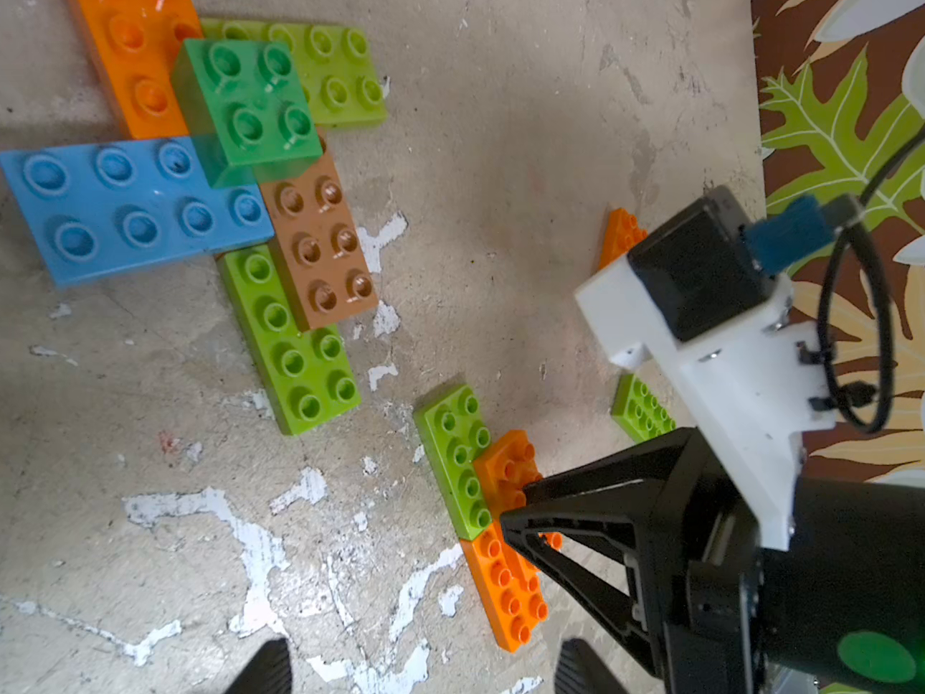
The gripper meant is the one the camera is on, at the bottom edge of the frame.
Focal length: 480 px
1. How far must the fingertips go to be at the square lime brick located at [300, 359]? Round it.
11 cm
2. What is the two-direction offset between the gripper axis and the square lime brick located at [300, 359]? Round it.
left: 5 cm, then up: 2 cm
